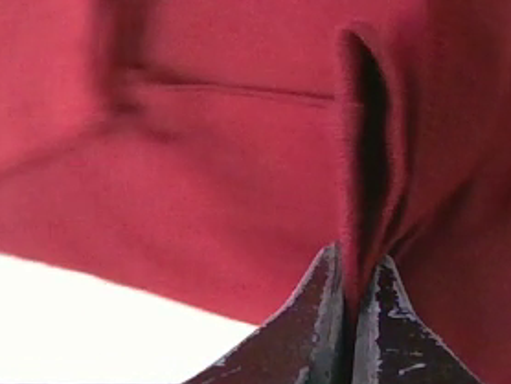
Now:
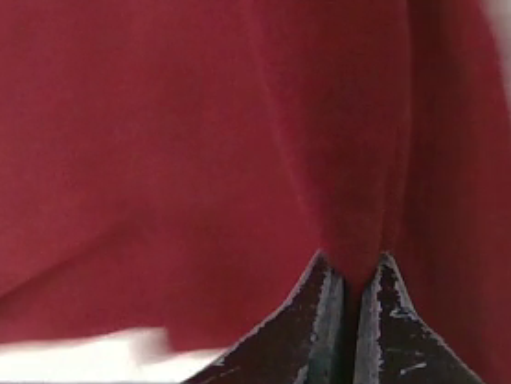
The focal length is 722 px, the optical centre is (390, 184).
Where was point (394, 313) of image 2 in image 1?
on the gripper
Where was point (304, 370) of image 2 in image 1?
on the gripper
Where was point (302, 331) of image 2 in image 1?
on the gripper
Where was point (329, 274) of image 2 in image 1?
on the gripper
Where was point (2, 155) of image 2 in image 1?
[159, 116]
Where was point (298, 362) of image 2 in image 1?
on the gripper
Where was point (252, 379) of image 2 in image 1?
on the gripper
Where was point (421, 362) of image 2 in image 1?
on the gripper
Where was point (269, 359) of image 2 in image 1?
on the gripper
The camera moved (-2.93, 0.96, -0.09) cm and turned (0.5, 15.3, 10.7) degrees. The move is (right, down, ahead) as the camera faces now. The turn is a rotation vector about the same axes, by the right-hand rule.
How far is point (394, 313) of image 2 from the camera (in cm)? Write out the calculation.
Same point in image 1: it moves with the camera, so can't triangulate
Estimated depth ≈ 10.7 cm
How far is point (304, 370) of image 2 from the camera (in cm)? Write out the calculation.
Same point in image 1: it moves with the camera, so can't triangulate
Estimated depth ≈ 8.6 cm
